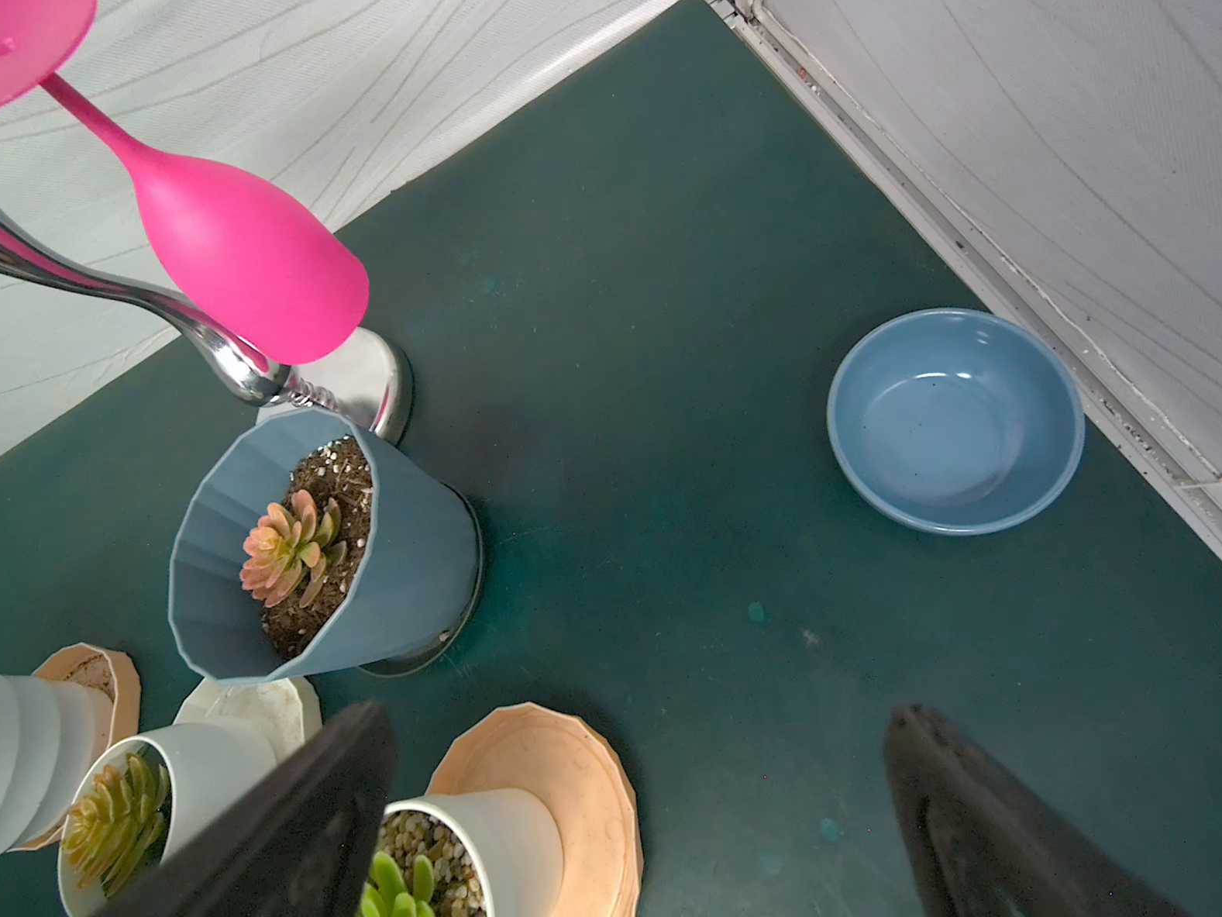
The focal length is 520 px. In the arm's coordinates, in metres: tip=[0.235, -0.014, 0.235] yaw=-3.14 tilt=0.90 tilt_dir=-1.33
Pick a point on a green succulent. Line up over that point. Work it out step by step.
Green succulent: at (118, 825)
Spot straight below the gripper: (744, 706)
Gap right in the image ~ -0.356 m
Gap up in the image ~ -0.062 m
Image right, in the arm's axes = (cos(yaw), sin(yaw)) = (cos(-3.14), sin(-3.14)) = (-1.000, -0.002)
Image up, in the arm's axes = (-sin(yaw), cos(yaw)) = (0.002, -1.000)
Move = gap right * image right + gap up * image up = -0.356 * (-1.000, -0.002) + (-0.062) * (0.002, -1.000) = (0.356, 0.063) m
Goal = tip + move = (0.235, -0.014) + (0.356, 0.063) = (0.591, 0.049) m
Distance to move = sqrt(0.356**2 + 0.063**2) = 0.362 m
Lined up before moving (within 0.02 m)? 0.362 >= 0.02, so no
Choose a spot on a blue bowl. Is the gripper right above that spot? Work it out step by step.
Blue bowl: at (955, 405)
Spot straight below the gripper: (744, 706)
Gap right in the image ~ 0.136 m
Gap up in the image ~ 0.154 m
Image right, in the arm's axes = (cos(yaw), sin(yaw)) = (cos(-3.14), sin(-3.14)) = (-1.000, -0.002)
Image up, in the arm's axes = (-sin(yaw), cos(yaw)) = (0.002, -1.000)
Move = gap right * image right + gap up * image up = 0.136 * (-1.000, -0.002) + 0.154 * (0.002, -1.000) = (-0.136, -0.154) m
Goal = tip + move = (0.235, -0.014) + (-0.136, -0.154) = (0.099, -0.168) m
Distance to move = sqrt((-0.136)**2 + (-0.154)**2) = 0.205 m
Lined up (within 0.02 m)? 0.205 >= 0.02, so no
